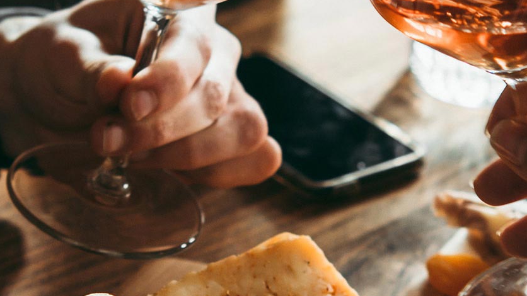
Q1. Tell me how far into the scene the smartphone on table seen at (326, 133) sits, measured from the camera. (in m) Answer in JSON.
A1. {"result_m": 0.840}

